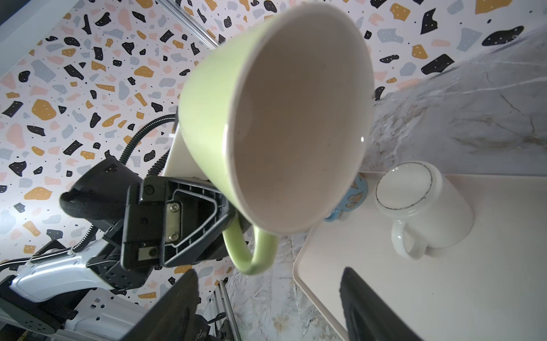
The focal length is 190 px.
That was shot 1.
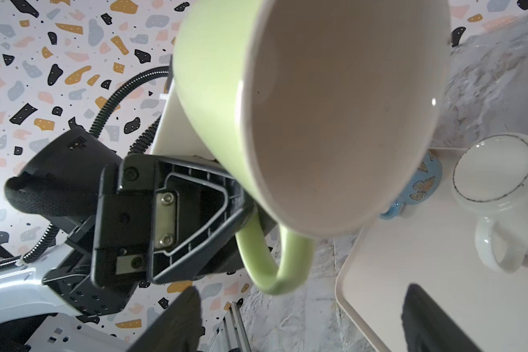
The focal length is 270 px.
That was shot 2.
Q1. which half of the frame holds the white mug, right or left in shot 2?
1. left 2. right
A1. 2

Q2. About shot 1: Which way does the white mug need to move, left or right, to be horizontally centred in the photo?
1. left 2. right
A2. 1

